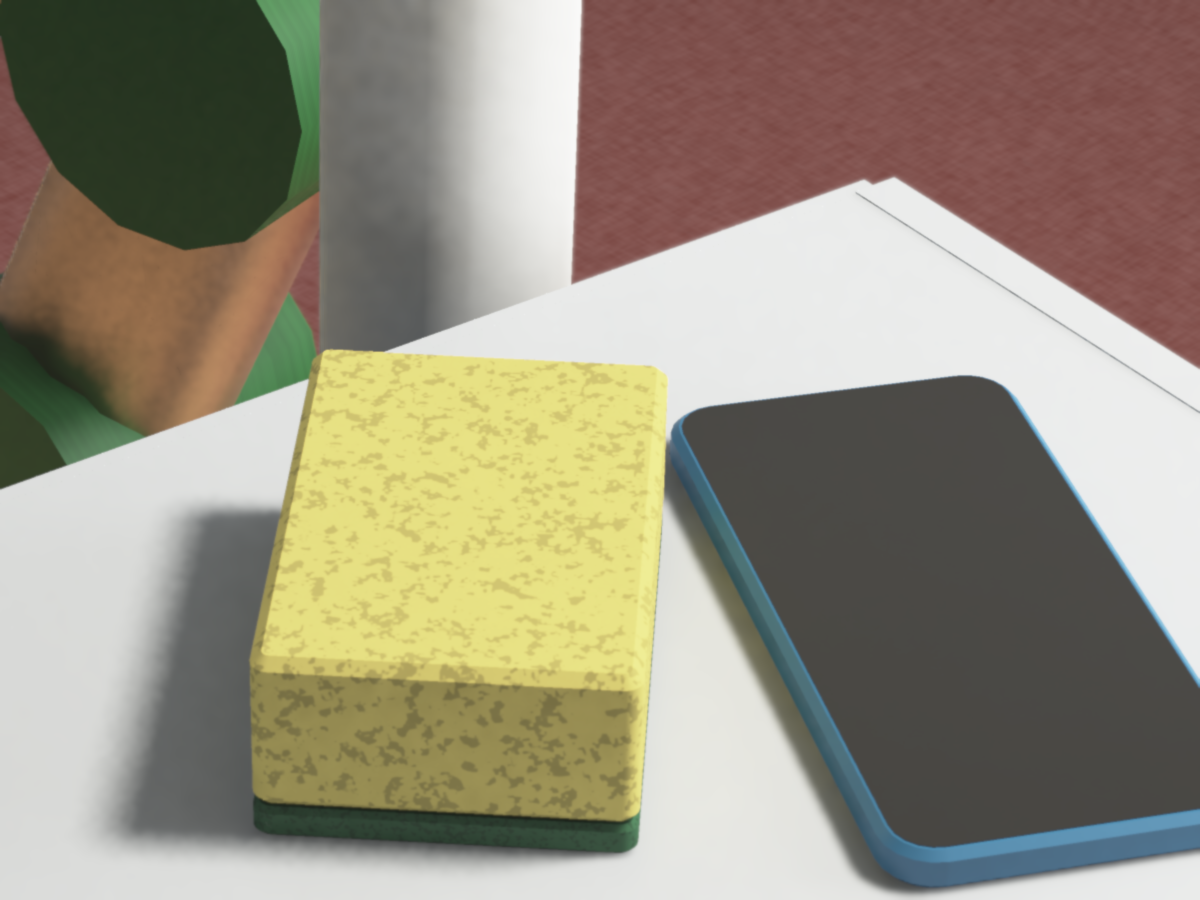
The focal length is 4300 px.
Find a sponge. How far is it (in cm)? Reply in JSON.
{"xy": [462, 604], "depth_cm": 71.8}
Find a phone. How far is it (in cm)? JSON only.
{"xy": [951, 627], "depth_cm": 76.5}
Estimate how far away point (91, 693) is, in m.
0.756
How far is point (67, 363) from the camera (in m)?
1.177
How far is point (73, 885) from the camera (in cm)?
71.1
